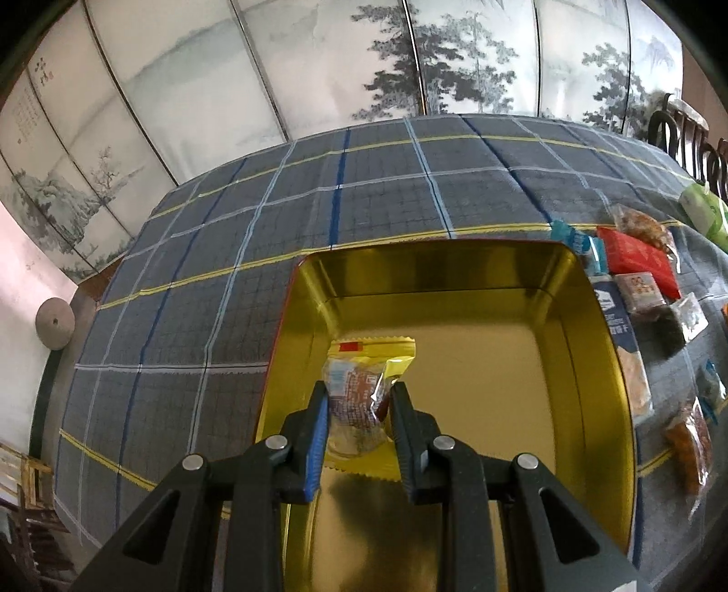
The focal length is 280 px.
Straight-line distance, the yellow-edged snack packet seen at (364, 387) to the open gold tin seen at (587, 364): 0.126 m.
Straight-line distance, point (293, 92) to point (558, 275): 0.956 m.
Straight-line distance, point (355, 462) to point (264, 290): 0.176 m.
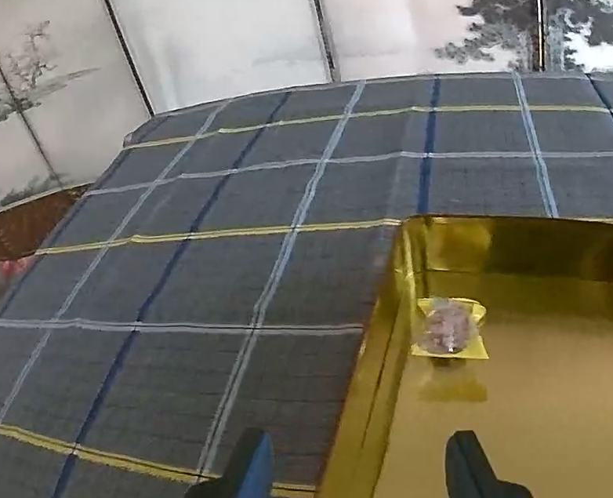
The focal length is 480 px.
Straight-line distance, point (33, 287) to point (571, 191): 0.522 m.
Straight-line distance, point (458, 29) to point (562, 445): 0.978 m.
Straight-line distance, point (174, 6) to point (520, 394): 1.142 m.
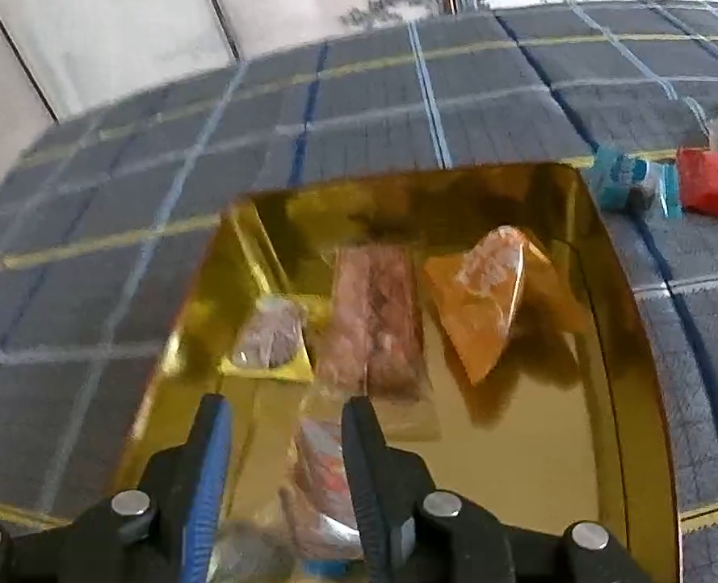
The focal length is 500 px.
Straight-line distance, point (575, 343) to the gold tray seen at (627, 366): 0.039 m.
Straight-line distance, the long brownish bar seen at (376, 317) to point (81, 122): 0.583 m.
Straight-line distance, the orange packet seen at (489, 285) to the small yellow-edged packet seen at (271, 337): 0.094 m.
